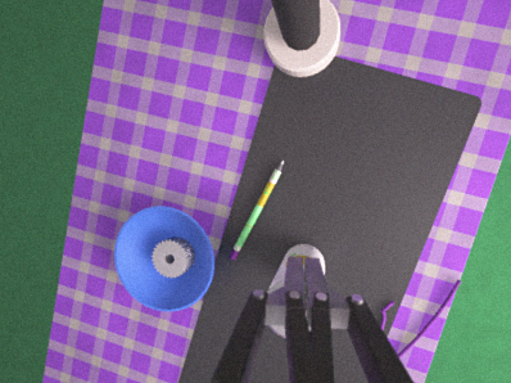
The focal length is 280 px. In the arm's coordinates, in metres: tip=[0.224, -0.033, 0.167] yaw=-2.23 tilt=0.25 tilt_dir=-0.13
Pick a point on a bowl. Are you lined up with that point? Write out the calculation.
Bowl: at (140, 265)
Going straight down, the gripper lands at: (315, 215)
Error right in the picture ≈ -0.237 m
Error up in the picture ≈ -0.084 m
Picture right, in the arm's axes = (cos(yaw), sin(yaw)) = (cos(-2.23), sin(-2.23)) = (-0.612, -0.790)
Picture up, in the arm's axes = (-sin(yaw), cos(yaw)) = (0.790, -0.612)
Move = error right * picture right + error up * picture up = -0.237 * (-0.612, -0.790) + (-0.084) * (0.790, -0.612) = (0.079, 0.239) m
New position = tip + move = (0.224, -0.033) + (0.079, 0.239) = (0.303, 0.206) m
Length of the move = sqrt(0.079^2 + 0.239^2) = 0.252 m
Lined up (within 0.02 m)? 0.252 >= 0.02, so no
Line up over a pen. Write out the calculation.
Pen: at (256, 211)
Going straight down, the gripper lands at: (315, 215)
Error right in the picture ≈ -0.076 m
Error up in the picture ≈ 0.000 m
Picture right, in the arm's axes = (cos(yaw), sin(yaw)) = (cos(-2.23), sin(-2.23)) = (-0.612, -0.790)
Picture up, in the arm's axes = (-sin(yaw), cos(yaw)) = (0.790, -0.612)
Move = error right * picture right + error up * picture up = -0.076 * (-0.612, -0.790) + 0.000 * (0.790, -0.612) = (0.047, 0.060) m
New position = tip + move = (0.224, -0.033) + (0.047, 0.060) = (0.271, 0.027) m
Length of the move = sqrt(0.047^2 + 0.060^2) = 0.076 m
Lined up before the move (within 0.02 m)? 0.076 >= 0.02, so no
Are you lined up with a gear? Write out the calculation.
Gear: at (167, 261)
Going straight down, the gripper lands at: (315, 215)
Error right in the picture ≈ -0.190 m
Error up in the picture ≈ -0.071 m
Picture right, in the arm's axes = (cos(yaw), sin(yaw)) = (cos(-2.23), sin(-2.23)) = (-0.612, -0.790)
Picture up, in the arm's axes = (-sin(yaw), cos(yaw)) = (0.790, -0.612)
Move = error right * picture right + error up * picture up = -0.190 * (-0.612, -0.790) + (-0.071) * (0.790, -0.612) = (0.060, 0.194) m
New position = tip + move = (0.224, -0.033) + (0.060, 0.194) = (0.284, 0.161) m
Length of the move = sqrt(0.060^2 + 0.194^2) = 0.203 m
Lined up (within 0.02 m)? 0.203 >= 0.02, so no
